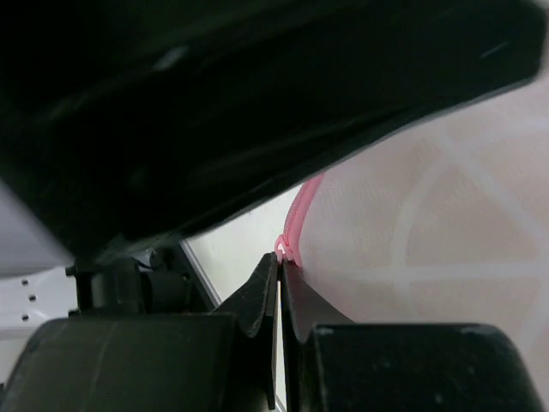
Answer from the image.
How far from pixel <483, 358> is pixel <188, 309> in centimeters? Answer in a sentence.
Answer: As the crow flies, pixel <188, 309> to pixel <483, 358> is 45.7 cm.
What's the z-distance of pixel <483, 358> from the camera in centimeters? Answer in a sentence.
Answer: The distance from the camera to pixel <483, 358> is 3.1 cm.
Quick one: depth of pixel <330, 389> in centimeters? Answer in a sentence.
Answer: The z-distance from the camera to pixel <330, 389> is 3.0 cm.
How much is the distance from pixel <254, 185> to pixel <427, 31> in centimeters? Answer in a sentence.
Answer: The real-world distance between pixel <254, 185> and pixel <427, 31> is approximately 3.8 cm.
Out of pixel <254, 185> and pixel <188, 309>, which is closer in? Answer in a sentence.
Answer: When pixel <254, 185> and pixel <188, 309> are compared by distance to the camera, the closer is pixel <254, 185>.
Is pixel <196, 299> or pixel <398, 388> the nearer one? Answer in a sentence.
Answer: In this photo, of pixel <196, 299> and pixel <398, 388>, the one closer to the camera is pixel <398, 388>.
